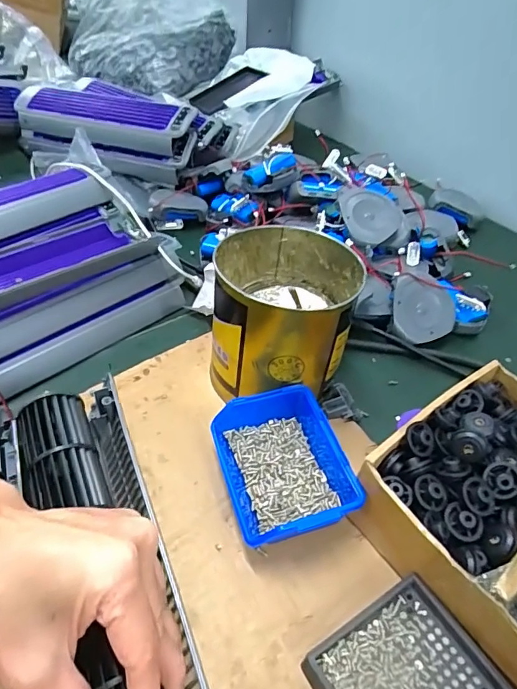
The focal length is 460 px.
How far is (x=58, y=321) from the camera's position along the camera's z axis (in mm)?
426

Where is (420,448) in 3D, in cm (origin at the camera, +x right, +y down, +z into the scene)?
(11.0, 7.1, 31.7)

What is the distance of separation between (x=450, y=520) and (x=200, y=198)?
1.635 feet

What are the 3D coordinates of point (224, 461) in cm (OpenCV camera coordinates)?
(-2.7, 9.2, 36.4)

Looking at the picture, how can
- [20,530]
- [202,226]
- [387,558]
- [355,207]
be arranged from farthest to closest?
[202,226], [355,207], [387,558], [20,530]

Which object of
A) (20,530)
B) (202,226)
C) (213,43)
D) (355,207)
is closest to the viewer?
(20,530)

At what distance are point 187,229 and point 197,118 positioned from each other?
0.498ft

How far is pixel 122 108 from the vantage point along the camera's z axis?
0.652 meters

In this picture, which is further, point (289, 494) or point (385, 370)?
point (385, 370)

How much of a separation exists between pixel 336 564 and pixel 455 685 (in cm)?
9.2

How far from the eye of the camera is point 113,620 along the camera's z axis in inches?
7.50

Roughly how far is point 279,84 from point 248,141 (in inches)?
3.91

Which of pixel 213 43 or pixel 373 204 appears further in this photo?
pixel 213 43

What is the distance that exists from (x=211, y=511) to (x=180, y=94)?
695 mm

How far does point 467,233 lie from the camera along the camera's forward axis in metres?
0.658

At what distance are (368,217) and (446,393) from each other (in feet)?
0.897

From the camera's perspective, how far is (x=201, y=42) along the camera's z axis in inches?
31.10

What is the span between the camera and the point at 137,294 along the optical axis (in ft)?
1.558

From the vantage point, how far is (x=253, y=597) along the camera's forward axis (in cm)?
30.5

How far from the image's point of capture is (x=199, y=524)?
1.103 ft

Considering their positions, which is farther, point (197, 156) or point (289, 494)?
point (197, 156)

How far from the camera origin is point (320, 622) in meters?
0.297

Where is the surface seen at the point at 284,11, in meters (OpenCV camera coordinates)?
(0.046, -0.596, 0.830)
